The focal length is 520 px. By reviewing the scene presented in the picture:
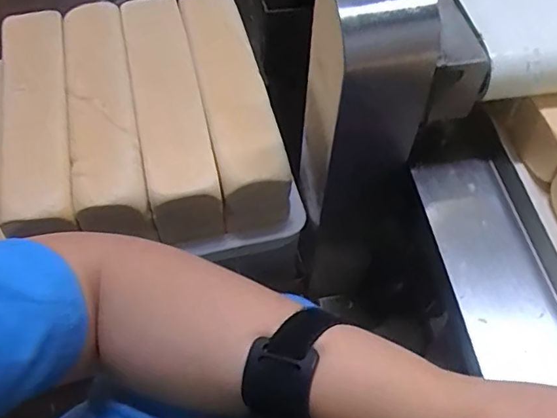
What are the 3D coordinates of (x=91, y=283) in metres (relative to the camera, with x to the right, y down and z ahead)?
(-0.114, 0.045, 0.307)

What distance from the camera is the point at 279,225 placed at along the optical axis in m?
0.594

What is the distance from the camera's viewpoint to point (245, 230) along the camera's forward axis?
59.4cm

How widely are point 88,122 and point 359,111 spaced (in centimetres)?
31.7

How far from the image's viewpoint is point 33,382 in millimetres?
268

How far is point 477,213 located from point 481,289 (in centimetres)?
7.3

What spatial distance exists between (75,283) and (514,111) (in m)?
0.428

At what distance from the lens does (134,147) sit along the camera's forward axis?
558mm

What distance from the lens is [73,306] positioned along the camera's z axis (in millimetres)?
287

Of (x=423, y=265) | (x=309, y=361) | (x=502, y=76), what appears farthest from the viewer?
(x=423, y=265)

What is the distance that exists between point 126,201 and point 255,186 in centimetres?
13.5

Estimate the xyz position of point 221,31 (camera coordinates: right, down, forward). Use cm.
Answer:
(-8.0, -24.8, 73.6)

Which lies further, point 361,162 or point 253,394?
point 361,162

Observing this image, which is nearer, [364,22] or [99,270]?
[99,270]

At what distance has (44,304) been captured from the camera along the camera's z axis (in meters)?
0.267

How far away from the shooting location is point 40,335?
261 mm

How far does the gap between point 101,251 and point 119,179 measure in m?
0.243

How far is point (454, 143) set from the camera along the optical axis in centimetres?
52.5

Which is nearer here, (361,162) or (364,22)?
(364,22)

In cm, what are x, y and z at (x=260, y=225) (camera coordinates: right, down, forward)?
(-2.1, 1.9, 59.2)

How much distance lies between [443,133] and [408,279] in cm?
18.3

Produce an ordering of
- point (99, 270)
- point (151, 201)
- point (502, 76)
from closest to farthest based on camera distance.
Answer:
point (99, 270), point (502, 76), point (151, 201)

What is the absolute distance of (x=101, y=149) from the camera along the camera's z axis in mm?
565
